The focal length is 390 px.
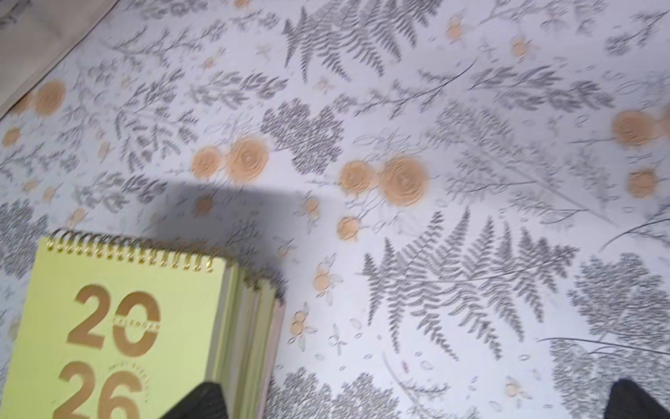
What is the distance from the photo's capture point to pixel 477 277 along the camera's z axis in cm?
27.8

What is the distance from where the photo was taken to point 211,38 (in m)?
0.426

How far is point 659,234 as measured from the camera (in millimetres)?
236

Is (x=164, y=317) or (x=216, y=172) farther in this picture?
(x=216, y=172)

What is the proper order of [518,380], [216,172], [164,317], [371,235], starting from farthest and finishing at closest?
[216,172]
[371,235]
[164,317]
[518,380]

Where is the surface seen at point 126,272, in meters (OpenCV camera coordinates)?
(-0.138, 0.039, 0.307)

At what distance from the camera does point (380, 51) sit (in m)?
0.347

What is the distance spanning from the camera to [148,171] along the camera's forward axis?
41.6cm

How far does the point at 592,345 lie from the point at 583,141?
0.137 m

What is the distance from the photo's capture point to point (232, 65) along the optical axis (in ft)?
1.335

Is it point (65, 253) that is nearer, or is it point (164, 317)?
point (164, 317)

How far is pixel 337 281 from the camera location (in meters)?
0.320

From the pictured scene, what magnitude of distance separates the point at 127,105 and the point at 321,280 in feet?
0.916

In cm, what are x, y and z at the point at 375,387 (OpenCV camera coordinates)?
(3.3, 12.0, 29.2)

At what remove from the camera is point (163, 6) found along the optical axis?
460 mm

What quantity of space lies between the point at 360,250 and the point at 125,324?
164 mm

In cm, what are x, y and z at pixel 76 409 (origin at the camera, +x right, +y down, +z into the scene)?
(-16.3, 12.0, 30.4)

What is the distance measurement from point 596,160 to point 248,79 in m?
0.320

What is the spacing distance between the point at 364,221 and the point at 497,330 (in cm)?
12.7

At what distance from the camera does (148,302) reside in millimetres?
294

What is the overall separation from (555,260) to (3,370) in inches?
19.01

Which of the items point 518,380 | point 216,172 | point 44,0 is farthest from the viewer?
point 44,0

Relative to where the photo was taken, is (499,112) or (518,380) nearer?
(518,380)
